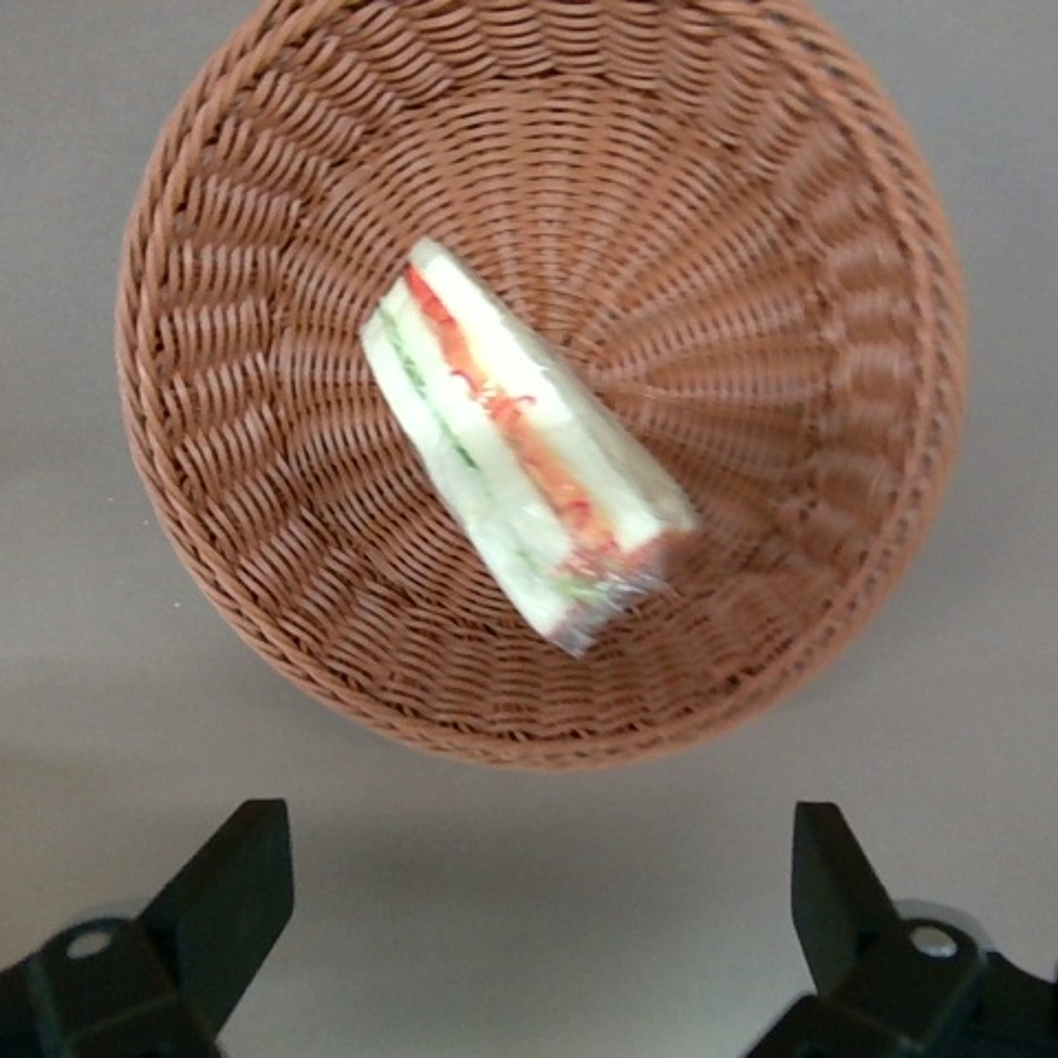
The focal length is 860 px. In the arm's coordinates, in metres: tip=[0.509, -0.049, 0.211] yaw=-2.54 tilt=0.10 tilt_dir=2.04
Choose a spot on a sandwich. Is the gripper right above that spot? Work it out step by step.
Sandwich: at (525, 446)
Where the gripper would land: (571, 649)
Gap right in the image ~ -0.014 m
Gap up in the image ~ 0.054 m
Image right, in the arm's axes = (cos(yaw), sin(yaw)) = (cos(-2.54), sin(-2.54)) = (-0.824, -0.566)
Image up, in the arm's axes = (-sin(yaw), cos(yaw)) = (0.566, -0.824)
Move = gap right * image right + gap up * image up = -0.014 * (-0.824, -0.566) + 0.054 * (0.566, -0.824) = (0.042, -0.037) m
New position = tip + move = (0.509, -0.049) + (0.042, -0.037) = (0.551, -0.086) m
Distance to move = sqrt(0.042**2 + (-0.037)**2) = 0.056 m
Lined up (within 0.02 m)? 0.056 >= 0.02, so no
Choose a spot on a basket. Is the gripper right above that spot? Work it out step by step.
Basket: at (783, 265)
Where the gripper would land: (571, 649)
Gap right in the image ~ 0.077 m
Gap up in the image ~ 0.109 m
Image right, in the arm's axes = (cos(yaw), sin(yaw)) = (cos(-2.54), sin(-2.54)) = (-0.824, -0.566)
Image up, in the arm's axes = (-sin(yaw), cos(yaw)) = (0.566, -0.824)
Move = gap right * image right + gap up * image up = 0.077 * (-0.824, -0.566) + 0.109 * (0.566, -0.824) = (-0.002, -0.133) m
New position = tip + move = (0.509, -0.049) + (-0.002, -0.133) = (0.507, -0.182) m
Distance to move = sqrt((-0.002)**2 + (-0.133)**2) = 0.133 m
Lined up (within 0.02 m)? 0.133 >= 0.02, so no
